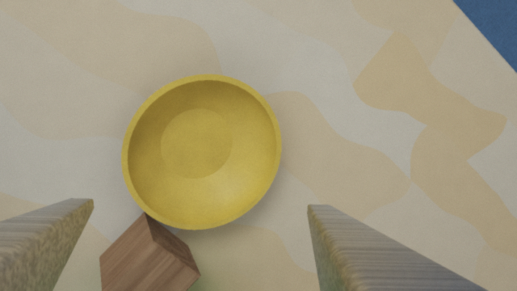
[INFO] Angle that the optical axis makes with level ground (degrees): 63
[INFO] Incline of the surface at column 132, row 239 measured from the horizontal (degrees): 90
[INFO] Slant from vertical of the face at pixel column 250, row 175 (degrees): 47
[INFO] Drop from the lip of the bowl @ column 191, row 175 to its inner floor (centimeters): 1.9
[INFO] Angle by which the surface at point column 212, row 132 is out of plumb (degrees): 90
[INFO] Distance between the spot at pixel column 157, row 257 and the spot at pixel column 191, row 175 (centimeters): 4.8
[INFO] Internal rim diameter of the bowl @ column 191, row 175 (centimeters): 7.7
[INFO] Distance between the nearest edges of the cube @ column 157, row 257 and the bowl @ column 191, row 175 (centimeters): 0.6
